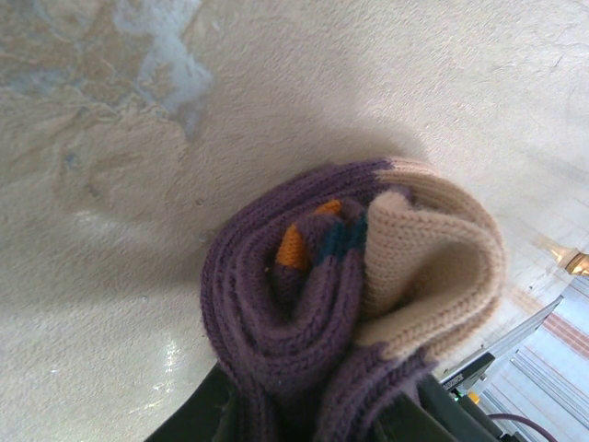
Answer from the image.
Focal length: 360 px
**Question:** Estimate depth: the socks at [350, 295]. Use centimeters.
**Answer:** 6.8 cm from the camera.

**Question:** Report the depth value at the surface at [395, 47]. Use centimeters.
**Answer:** Its depth is about 8.5 cm.

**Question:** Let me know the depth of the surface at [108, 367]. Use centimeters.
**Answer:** 9.4 cm.

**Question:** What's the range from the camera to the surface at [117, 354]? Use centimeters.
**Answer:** 9.3 cm or so.

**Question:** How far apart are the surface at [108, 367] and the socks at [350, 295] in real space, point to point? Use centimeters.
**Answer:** The distance is about 7.0 cm.

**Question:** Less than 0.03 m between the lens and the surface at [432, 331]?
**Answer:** nope

